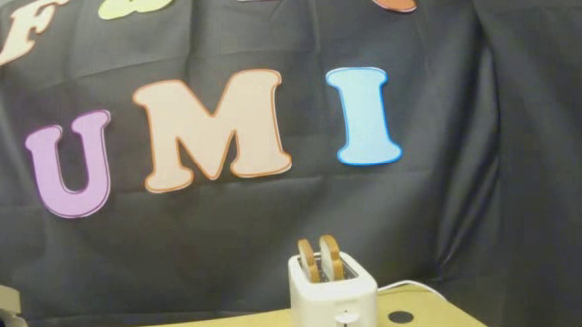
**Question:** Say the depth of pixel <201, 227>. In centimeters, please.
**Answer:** 54.7 centimetres

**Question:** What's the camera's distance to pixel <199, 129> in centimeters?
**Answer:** 55.3 centimetres

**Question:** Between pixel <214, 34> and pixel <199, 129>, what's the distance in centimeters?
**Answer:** 21.3 centimetres

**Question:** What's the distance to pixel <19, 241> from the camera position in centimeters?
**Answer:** 46.2 centimetres

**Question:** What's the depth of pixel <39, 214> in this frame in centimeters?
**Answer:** 48.0 centimetres

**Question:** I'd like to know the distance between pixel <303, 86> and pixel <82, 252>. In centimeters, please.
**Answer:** 54.2 centimetres

